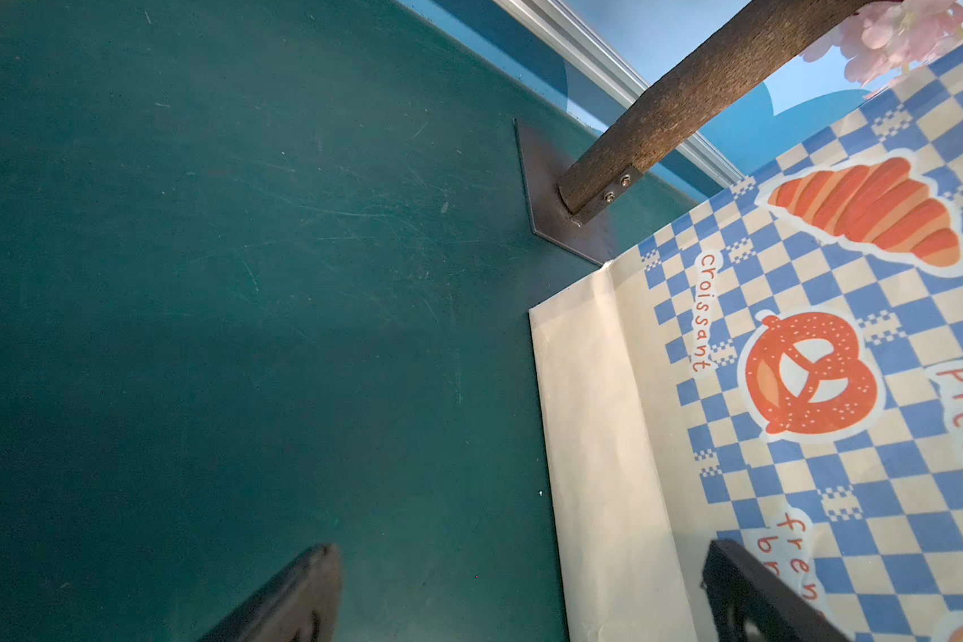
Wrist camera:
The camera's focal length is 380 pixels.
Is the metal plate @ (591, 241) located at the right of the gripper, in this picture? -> yep
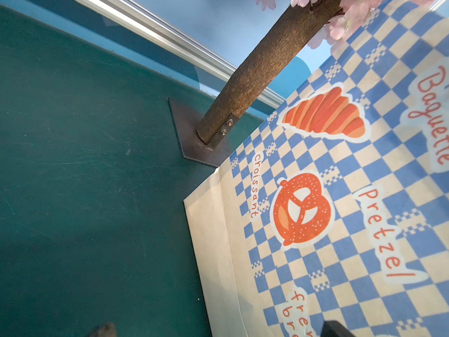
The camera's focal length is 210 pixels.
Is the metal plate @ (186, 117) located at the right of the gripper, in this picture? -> nope
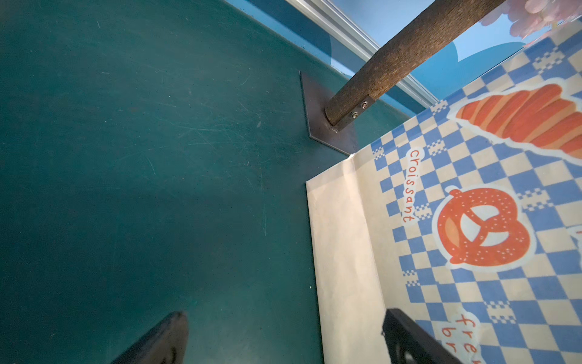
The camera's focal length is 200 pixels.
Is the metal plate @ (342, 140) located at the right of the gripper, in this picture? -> yep
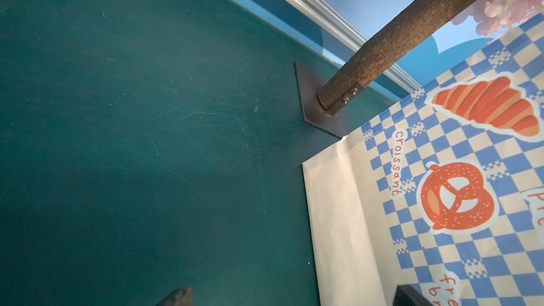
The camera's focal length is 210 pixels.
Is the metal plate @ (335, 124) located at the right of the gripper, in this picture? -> yep
